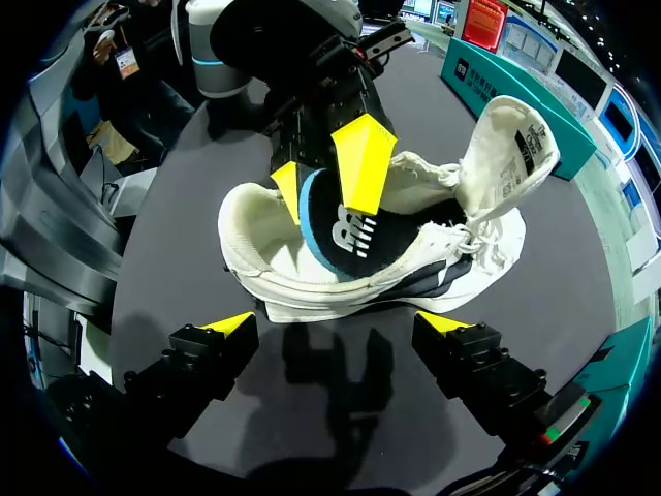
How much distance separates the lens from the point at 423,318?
97 millimetres

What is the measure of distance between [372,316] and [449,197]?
0.121 m

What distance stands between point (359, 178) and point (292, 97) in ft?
0.282

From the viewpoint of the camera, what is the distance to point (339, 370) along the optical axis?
0.544 feet

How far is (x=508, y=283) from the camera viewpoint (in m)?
0.195

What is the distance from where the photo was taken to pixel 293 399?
0.152 meters

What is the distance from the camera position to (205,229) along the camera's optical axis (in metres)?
0.227

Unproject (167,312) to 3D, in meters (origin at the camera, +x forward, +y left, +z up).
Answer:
(0.181, 0.186, -0.083)

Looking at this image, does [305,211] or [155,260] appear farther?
[155,260]

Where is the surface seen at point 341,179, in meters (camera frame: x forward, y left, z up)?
(0.091, -0.003, 0.025)

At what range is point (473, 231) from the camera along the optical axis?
120mm

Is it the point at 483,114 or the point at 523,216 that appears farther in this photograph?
the point at 523,216

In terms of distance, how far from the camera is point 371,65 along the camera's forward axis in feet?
0.336

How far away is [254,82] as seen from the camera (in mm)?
405

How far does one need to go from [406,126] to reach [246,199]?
12.08 inches

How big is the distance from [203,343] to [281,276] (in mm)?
61

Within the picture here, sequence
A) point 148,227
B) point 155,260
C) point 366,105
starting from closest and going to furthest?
point 366,105 < point 155,260 < point 148,227

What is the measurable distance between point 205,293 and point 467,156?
264 millimetres

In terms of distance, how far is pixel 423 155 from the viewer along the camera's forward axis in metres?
0.281

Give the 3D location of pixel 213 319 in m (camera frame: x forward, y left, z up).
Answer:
(0.182, 0.121, -0.081)

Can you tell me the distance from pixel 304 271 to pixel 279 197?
65 mm

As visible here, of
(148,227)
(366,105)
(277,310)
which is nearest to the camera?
(366,105)

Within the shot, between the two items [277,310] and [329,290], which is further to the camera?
[277,310]
